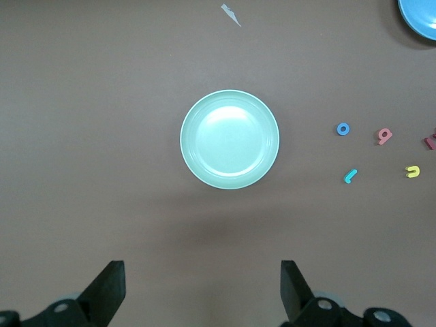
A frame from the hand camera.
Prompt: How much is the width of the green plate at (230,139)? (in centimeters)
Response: The green plate at (230,139) is roughly 19.7 centimeters across.

